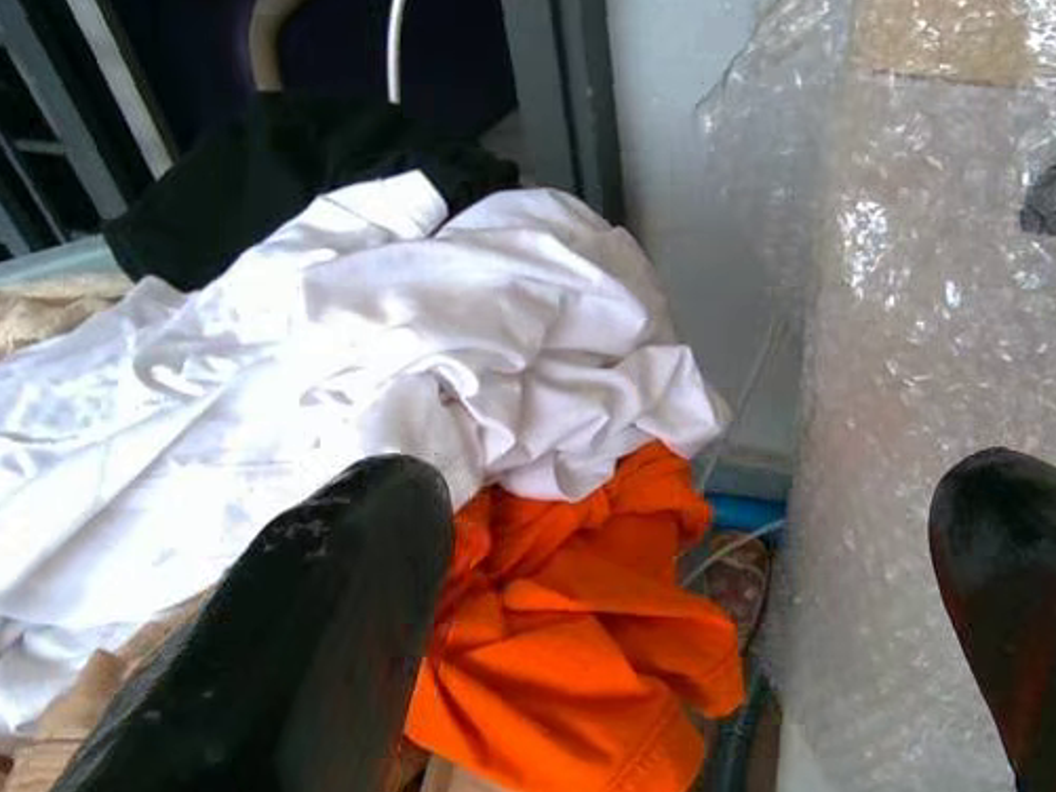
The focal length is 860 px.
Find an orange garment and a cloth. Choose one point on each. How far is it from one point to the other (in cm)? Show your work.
Orange garment: pixel (568, 656), depth ≈ 25.4 cm
Cloth: pixel (296, 148), depth ≈ 40.0 cm
Offset in the image plane ≈ 24.7 cm
Depth offset = 40.0 - 25.4 = 14.6 cm
Distance = sqrt(offset in the image plane^2 + depth offset^2) = sqrt(24.7^2 + 14.6^2) = 28.7 cm
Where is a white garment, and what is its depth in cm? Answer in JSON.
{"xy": [502, 348], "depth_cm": 27.9}
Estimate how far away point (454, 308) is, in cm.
27.6
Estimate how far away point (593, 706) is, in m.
0.253
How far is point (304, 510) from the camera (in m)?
0.079
